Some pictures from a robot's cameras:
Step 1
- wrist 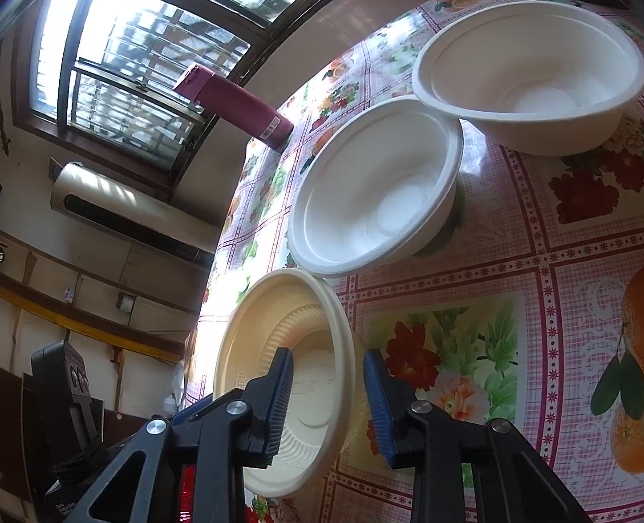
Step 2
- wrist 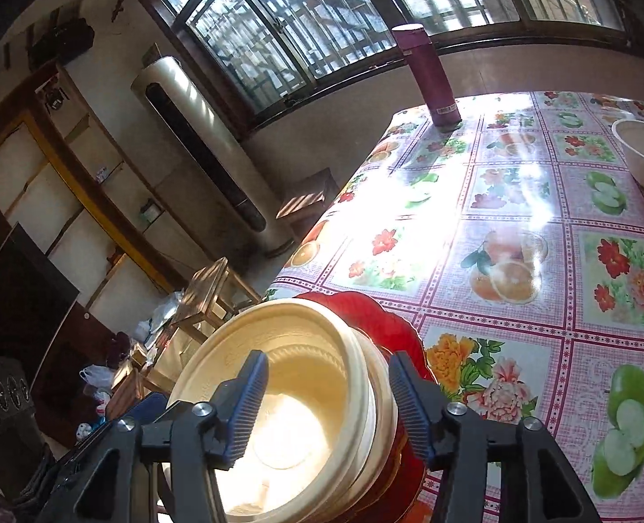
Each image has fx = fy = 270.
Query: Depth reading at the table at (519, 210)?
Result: The camera is 22.2 cm from the table at (519, 210).
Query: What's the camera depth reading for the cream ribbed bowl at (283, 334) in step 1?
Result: Looks like 20.3 cm.
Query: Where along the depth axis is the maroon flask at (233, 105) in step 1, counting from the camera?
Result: Somewhere near 37.7 cm.
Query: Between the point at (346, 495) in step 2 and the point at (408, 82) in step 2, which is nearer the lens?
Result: The point at (346, 495) in step 2 is in front.
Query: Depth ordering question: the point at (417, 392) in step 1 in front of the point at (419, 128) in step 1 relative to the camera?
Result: Yep
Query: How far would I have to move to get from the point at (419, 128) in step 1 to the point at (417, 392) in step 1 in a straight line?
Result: Roughly 15.2 cm.
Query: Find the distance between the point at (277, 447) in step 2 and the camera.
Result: 14.1 cm.
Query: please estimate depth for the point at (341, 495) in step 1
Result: Looks like 12.1 cm.
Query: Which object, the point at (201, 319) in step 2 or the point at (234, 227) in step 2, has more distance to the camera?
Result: The point at (234, 227) in step 2 is further.
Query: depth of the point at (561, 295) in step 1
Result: Its depth is about 8.5 cm.
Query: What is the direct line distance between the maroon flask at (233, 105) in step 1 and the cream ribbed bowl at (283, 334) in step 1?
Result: Around 37.3 cm, point to point.
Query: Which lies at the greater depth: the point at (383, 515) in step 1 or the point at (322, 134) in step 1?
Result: The point at (322, 134) in step 1 is more distant.
